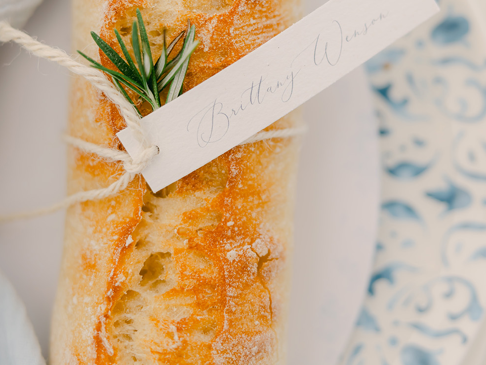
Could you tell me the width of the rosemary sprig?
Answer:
~30 millimetres
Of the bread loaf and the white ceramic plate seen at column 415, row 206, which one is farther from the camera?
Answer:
The white ceramic plate
